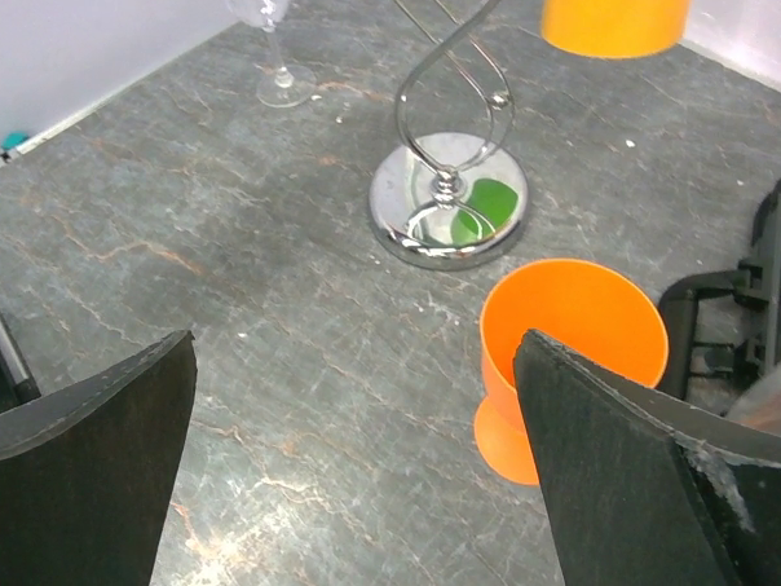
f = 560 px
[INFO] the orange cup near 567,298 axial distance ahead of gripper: 10 cm
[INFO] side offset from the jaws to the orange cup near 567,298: 11 cm to the right
